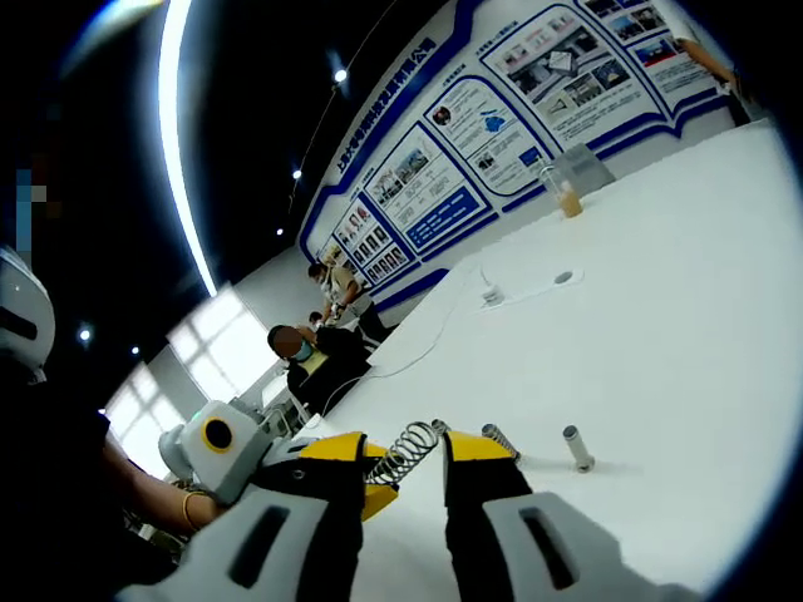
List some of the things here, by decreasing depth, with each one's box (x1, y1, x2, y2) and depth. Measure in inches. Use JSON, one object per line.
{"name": "white power plug", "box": [479, 265, 506, 307], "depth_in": 21.8}
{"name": "metal bolt", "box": [563, 425, 595, 473], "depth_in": 5.8}

